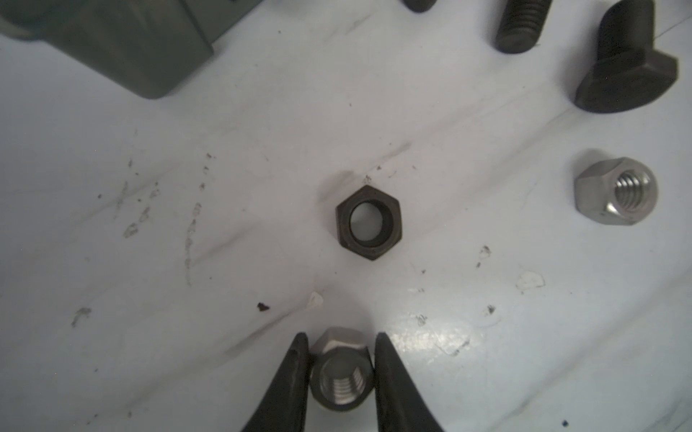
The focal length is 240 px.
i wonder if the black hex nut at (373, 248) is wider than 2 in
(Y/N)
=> N
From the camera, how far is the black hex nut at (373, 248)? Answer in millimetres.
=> 87 mm
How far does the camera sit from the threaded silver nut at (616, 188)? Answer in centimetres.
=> 10.2 cm
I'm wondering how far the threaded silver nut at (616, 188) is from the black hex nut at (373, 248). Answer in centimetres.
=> 10.7 cm
